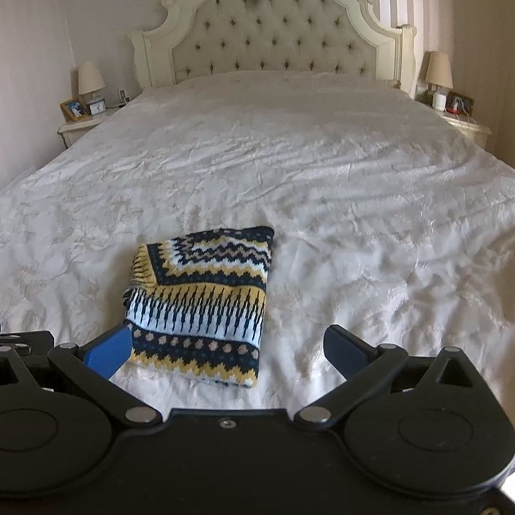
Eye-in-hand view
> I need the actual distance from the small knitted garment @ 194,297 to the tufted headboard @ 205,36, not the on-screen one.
62.1 in
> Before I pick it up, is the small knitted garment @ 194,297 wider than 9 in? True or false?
False
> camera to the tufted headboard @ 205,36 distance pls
50.4 in
